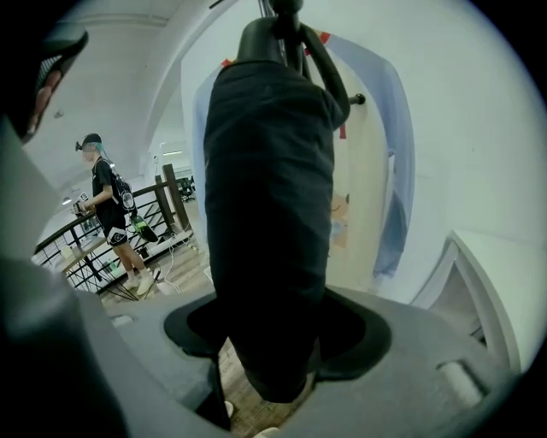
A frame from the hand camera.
- Pick the farther one: the spot at pixel (x=173, y=159) or the spot at pixel (x=193, y=147).
- the spot at pixel (x=173, y=159)
- Of the spot at pixel (x=364, y=203) and the spot at pixel (x=171, y=178), which sits deeper in the scene?
- the spot at pixel (x=171, y=178)
- What is the depth value of the spot at pixel (x=197, y=146)? A rough figure will do.
- 0.24 m
- What's the depth to the spot at pixel (x=198, y=262)? A rough figure will do.
- 1.45 m
- What distance is the spot at pixel (x=200, y=280) from the camera at? A rough figure will do.
- 1.18 m
- Estimate the true distance between the spot at pixel (x=173, y=159) and the spot at pixel (x=171, y=178). A rough figure will do.
- 2.61 m
